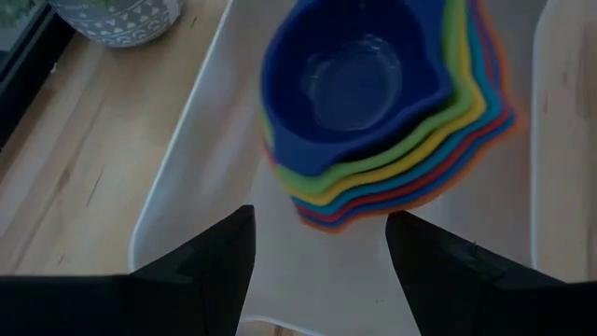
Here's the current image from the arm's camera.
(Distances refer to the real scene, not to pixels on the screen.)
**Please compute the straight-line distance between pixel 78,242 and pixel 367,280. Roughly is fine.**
0.18 m

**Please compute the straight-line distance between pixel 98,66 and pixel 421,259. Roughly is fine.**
0.27 m

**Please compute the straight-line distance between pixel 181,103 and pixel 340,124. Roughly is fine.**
0.15 m

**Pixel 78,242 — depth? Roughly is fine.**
0.18 m

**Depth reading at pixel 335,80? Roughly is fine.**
0.10 m

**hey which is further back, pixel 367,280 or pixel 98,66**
pixel 98,66

